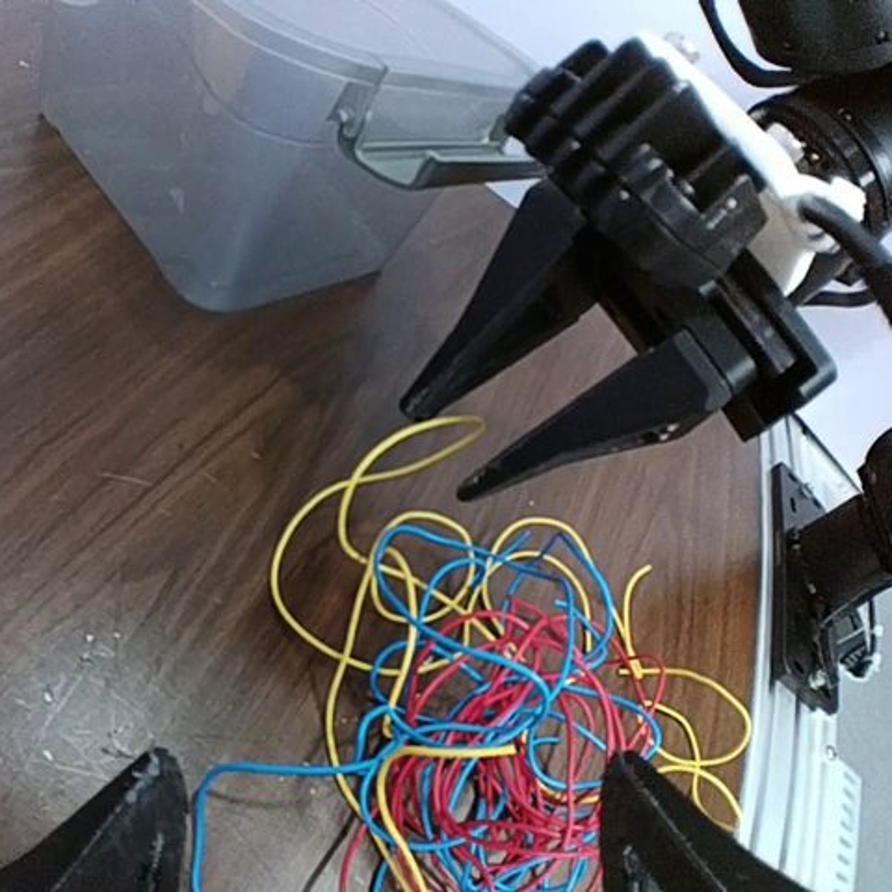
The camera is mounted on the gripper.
Relative to the gripper, how far over to the left or right is the grey container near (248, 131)? In cm, please. Roughly is fine. Tell me briefly.
Answer: 5 centimeters to the left, more or less.
According to the camera on the gripper, do we move up or down to point at the grey container? Tell me briefly.
Answer: Go up to aim at the grey container.
How much does the wrist need to advance for the fingertips to be even with the grey container? In cm, please. Roughly is fine. Tell me briefly.
Answer: Approx. 14 centimeters.
